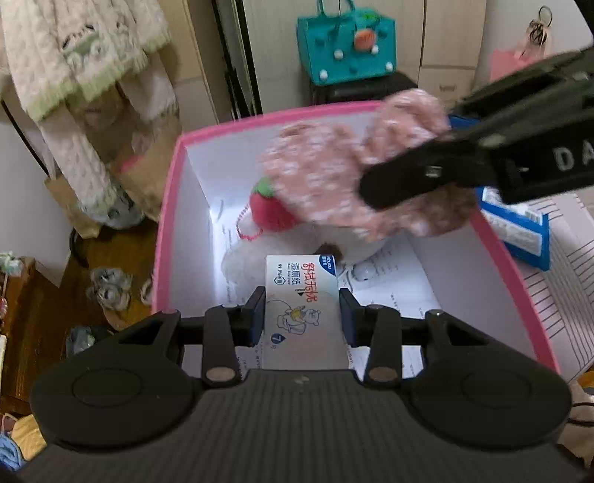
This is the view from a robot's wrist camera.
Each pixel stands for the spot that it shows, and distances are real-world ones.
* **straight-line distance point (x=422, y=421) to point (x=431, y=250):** 20 centimeters
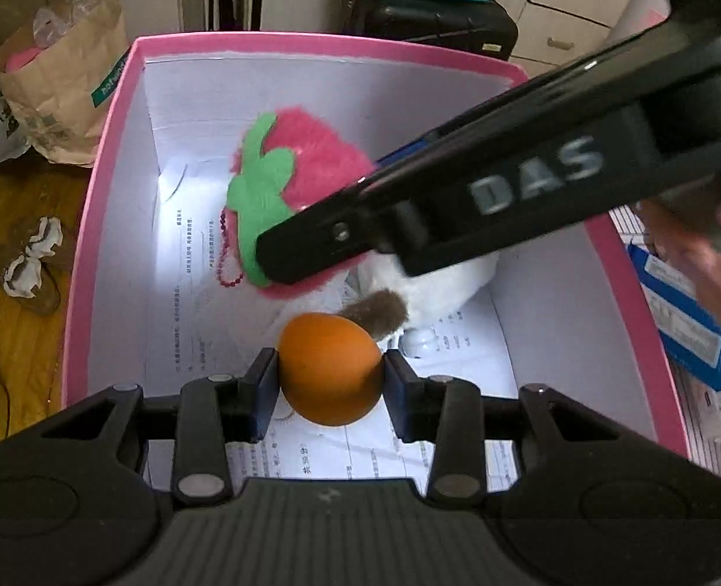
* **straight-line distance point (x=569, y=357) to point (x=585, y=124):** 17 centimeters
